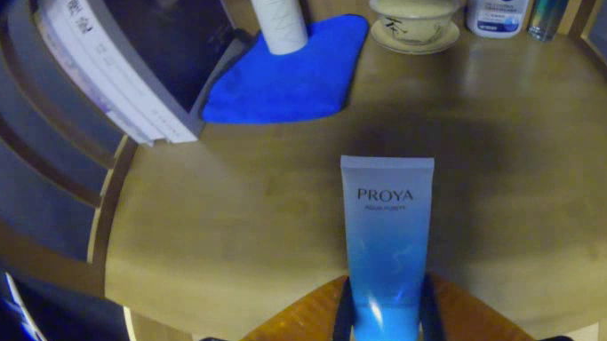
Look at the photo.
From this vantage point, how far off is the spot at 292,63? Report lengths in mm. Just the number. 268
Which is farther away in this picture, the spot at 164,131 or the spot at 395,299? spot at 164,131
The spot at 512,45 closer than 580 mm to the lens? yes
Could you check if the spot at 417,67 is closer to the camera than 100 mm? no
